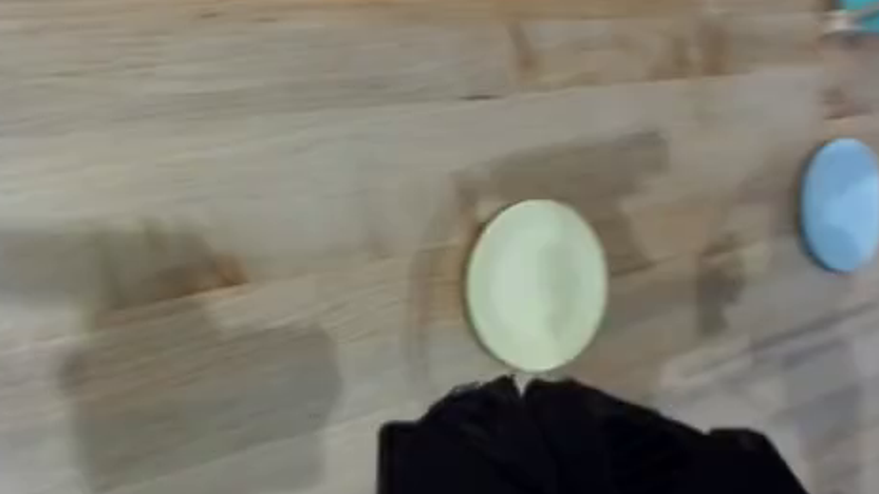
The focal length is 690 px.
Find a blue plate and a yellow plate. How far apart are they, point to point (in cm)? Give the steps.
Blue plate: at (847, 200), depth ≈ 60.7 cm
Yellow plate: at (540, 268), depth ≈ 47.2 cm
Difference in the image plane ≈ 31.4 cm
Depth difference = 60.7 - 47.2 = 13.5 cm
Total distance = √(difference in the image plane² + depth difference²) = √(31.4² + 13.5²) = 34.2 cm
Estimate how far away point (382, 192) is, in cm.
42.3
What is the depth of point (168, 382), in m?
0.372
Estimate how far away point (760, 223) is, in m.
0.569
